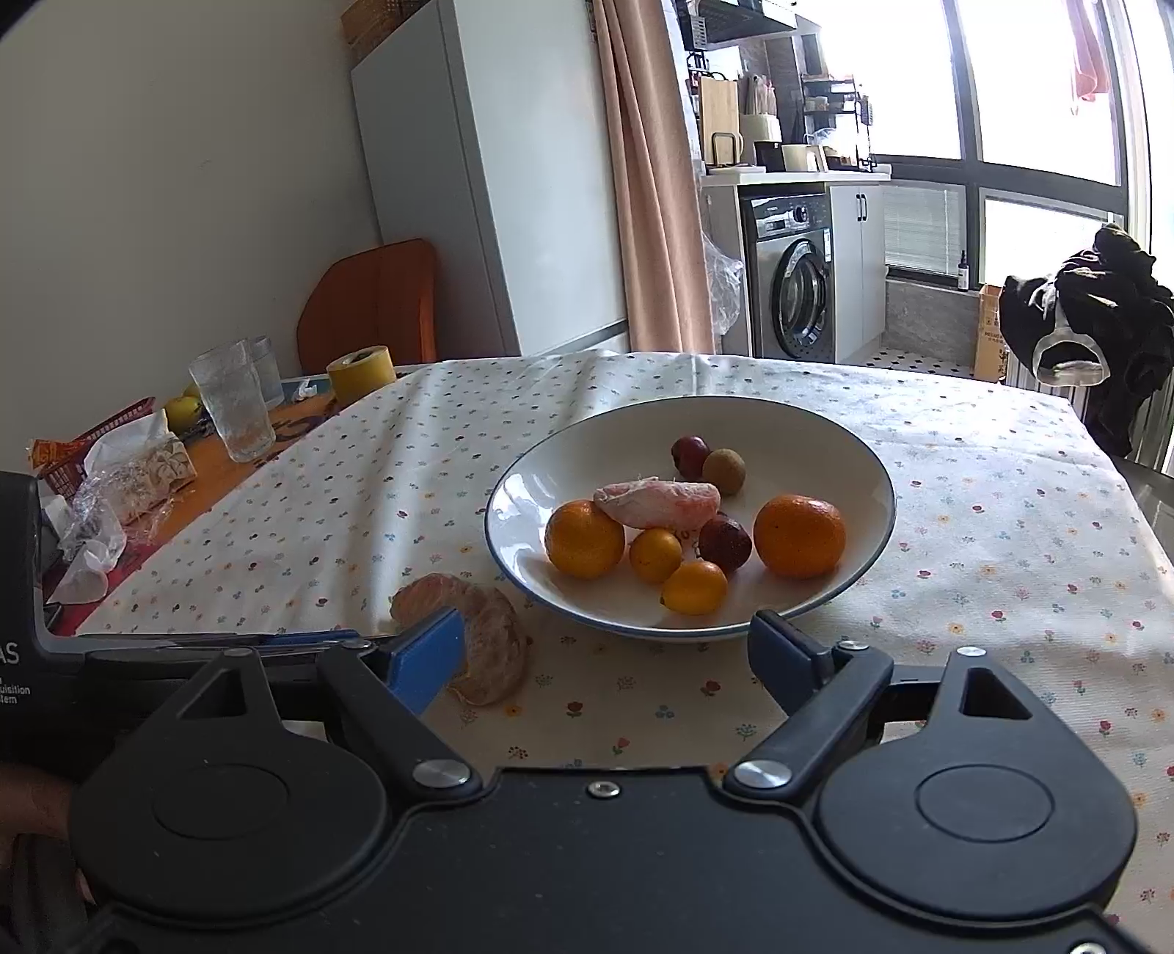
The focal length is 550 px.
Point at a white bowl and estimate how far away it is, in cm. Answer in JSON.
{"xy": [808, 448], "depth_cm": 30.6}
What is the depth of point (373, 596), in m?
0.282
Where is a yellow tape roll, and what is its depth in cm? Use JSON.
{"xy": [360, 371], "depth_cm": 58.0}
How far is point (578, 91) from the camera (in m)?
0.990
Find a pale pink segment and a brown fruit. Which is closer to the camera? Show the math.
Pale pink segment: pixel (657, 503), depth ~ 25.7 cm
Brown fruit: pixel (723, 470), depth ~ 30.8 cm
Comparison: 25.7 < 30.8
Closer: pale pink segment
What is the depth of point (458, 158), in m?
0.939
